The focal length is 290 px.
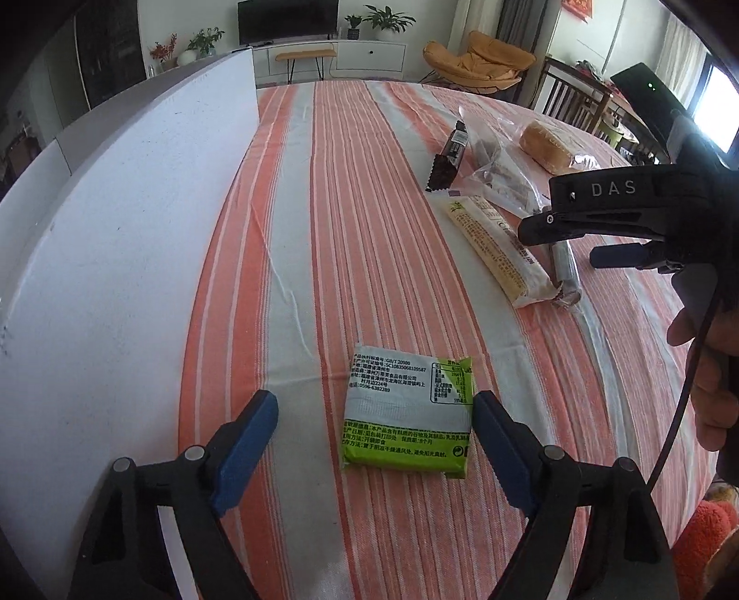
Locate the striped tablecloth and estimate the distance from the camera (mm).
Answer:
[369, 185], 210 mm

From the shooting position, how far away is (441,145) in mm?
264

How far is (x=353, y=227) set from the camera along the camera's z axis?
18.2 cm

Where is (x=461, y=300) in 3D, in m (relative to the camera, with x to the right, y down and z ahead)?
(0.053, 0.000, 0.157)

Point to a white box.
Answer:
(114, 277)

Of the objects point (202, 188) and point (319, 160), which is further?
point (319, 160)

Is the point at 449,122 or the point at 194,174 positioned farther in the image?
the point at 449,122

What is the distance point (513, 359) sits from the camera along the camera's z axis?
140 millimetres

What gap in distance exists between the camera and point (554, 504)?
46 mm

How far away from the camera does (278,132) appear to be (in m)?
0.26

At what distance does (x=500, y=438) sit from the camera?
0.08 meters

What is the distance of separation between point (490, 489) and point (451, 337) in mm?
81

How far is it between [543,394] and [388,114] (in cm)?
33.9

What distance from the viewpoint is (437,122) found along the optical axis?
30.4cm

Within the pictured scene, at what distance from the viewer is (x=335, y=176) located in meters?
0.21

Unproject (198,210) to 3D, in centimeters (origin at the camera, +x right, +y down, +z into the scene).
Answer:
(-10.5, -5.7, 14.8)

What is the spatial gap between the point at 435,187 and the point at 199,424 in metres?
0.22

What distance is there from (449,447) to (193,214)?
0.18 m

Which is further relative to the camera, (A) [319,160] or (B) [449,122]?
(B) [449,122]
